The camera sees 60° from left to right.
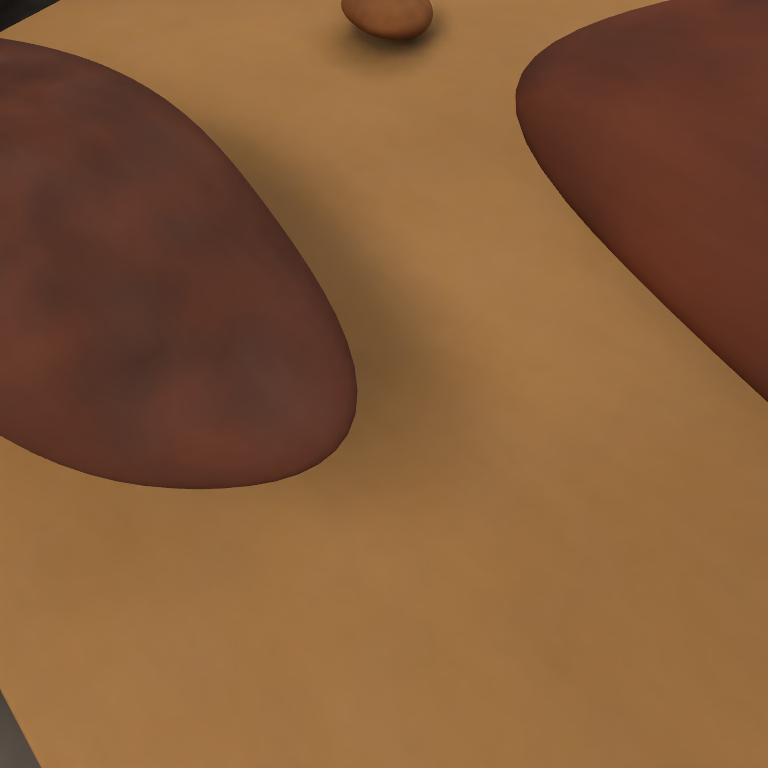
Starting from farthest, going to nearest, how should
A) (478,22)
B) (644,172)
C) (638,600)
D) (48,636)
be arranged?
(478,22), (48,636), (638,600), (644,172)

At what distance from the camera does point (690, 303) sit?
222 millimetres

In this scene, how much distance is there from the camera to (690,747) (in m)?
0.266

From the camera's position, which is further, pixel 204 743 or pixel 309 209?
pixel 309 209

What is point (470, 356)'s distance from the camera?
385mm

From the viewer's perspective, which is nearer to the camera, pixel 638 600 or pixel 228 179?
pixel 638 600

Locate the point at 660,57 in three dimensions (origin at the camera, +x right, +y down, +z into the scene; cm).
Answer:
(10.8, -12.7, 26.2)

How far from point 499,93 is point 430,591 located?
1.268 ft

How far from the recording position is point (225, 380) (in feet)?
0.857

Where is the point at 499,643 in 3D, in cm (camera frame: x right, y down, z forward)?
(5.1, 11.5, 29.7)

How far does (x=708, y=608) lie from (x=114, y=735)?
0.268m

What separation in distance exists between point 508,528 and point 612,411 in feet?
0.282

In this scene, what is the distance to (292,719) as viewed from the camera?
0.292m

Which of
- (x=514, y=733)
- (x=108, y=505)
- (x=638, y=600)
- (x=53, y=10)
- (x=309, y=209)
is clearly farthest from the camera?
(x=53, y=10)

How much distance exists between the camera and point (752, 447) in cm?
33.1

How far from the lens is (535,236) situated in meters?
0.429

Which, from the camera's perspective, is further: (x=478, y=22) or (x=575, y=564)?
(x=478, y=22)

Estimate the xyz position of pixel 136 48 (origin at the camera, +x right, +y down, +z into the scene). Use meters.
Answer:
(-0.234, -0.317, 0.634)

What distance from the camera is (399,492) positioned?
0.344 metres

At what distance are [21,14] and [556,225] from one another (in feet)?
2.134

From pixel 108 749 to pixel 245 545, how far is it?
10.4 centimetres

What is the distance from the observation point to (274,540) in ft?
1.112
